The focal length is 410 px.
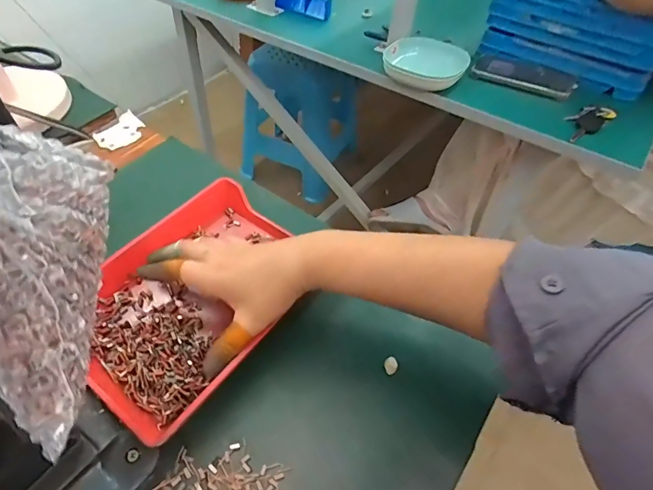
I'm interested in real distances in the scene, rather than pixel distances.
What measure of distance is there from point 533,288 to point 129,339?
33.0cm

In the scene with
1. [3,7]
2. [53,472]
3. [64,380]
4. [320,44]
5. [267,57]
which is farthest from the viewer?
[267,57]

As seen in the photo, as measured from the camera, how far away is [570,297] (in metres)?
0.258

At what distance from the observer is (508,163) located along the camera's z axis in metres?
1.055

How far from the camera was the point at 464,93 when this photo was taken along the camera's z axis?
0.750 metres

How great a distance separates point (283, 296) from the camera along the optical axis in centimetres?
33.7

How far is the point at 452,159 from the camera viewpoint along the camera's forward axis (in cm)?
113.4

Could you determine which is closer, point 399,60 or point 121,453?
point 121,453

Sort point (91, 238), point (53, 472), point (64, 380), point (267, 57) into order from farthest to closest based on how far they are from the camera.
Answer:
point (267, 57), point (53, 472), point (91, 238), point (64, 380)

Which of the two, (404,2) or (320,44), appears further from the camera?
(320,44)

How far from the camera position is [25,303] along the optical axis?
0.176 metres

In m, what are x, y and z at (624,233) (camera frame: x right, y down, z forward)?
(0.670, -0.026, 0.987)

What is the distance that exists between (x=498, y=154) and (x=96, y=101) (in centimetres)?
89.7

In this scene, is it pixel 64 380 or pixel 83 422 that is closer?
pixel 64 380

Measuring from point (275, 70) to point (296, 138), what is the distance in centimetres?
44.9

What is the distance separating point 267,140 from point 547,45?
1009mm

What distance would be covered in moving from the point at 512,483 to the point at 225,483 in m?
0.874

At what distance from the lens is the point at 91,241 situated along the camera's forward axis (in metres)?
0.227

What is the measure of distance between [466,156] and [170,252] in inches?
36.30

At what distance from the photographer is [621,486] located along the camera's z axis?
23.1 cm

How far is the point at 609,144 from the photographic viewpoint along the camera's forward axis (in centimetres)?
77.2

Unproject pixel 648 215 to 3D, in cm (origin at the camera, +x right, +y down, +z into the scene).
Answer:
(59.6, -5.4, 81.6)

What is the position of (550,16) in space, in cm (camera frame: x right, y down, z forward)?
(35.7, -36.8, 69.3)
